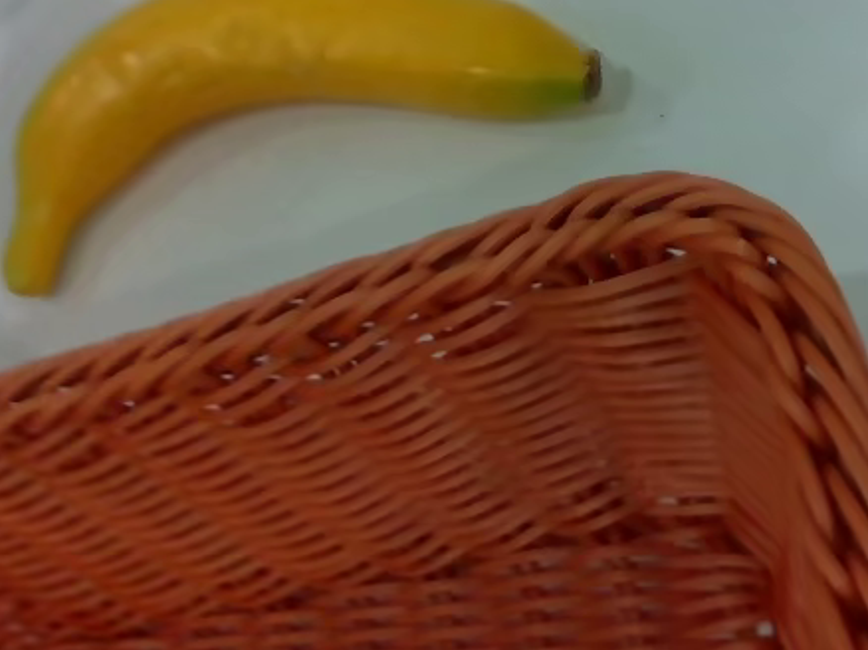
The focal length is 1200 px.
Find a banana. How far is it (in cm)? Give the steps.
Location: (282, 62)
Opposite edges: (16, 174), (508, 2)
Apparent span = sqrt((508 - 16)^2 + (174 - 2)^2) = 521 px
Actual span: about 15.8 cm
Distance from the camera = focal length * actual span / apparent span = 1200 * 15.8 / 521 = 36.4 cm
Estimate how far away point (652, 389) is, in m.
0.27
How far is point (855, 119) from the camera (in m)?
0.33
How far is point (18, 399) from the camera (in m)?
0.26
